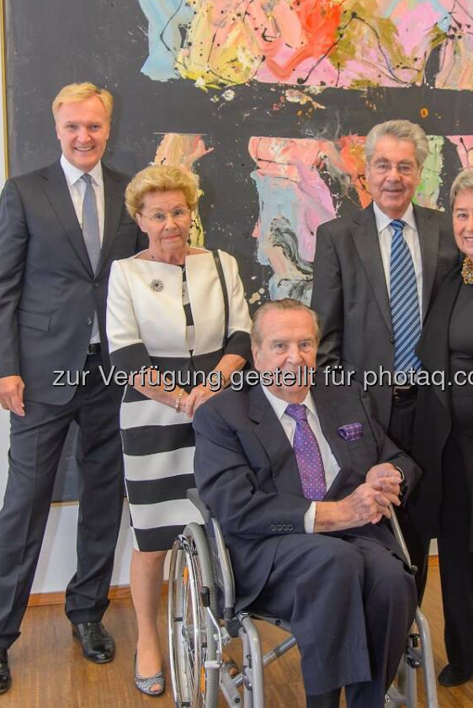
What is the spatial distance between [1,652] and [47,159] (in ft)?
5.19

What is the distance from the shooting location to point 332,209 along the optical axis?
12.2 feet

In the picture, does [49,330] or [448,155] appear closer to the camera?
[49,330]

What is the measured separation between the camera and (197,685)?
2.65 meters

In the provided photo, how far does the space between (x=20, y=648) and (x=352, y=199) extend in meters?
1.91

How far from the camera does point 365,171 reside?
330 cm

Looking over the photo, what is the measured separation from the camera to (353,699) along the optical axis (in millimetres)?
2360

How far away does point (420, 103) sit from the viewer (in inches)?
147

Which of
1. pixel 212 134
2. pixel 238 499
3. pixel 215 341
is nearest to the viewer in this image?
pixel 238 499

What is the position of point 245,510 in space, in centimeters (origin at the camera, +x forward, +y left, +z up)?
(244, -2, -37)

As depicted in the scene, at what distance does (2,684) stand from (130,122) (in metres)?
1.85

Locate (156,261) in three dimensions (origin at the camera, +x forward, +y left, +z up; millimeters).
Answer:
(2933, 229, 264)

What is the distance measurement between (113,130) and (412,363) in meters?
1.35

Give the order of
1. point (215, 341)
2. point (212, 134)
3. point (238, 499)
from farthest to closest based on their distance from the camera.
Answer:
point (212, 134) → point (215, 341) → point (238, 499)

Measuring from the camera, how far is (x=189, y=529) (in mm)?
2587

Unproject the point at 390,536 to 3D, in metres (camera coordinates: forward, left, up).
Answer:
(2.56, -0.38, -0.45)

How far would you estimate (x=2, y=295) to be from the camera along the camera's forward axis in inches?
123

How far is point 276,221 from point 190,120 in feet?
1.54

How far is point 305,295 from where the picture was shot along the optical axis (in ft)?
12.3

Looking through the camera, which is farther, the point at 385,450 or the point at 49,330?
the point at 49,330

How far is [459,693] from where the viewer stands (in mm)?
3014

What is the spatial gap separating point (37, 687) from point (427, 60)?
8.24ft
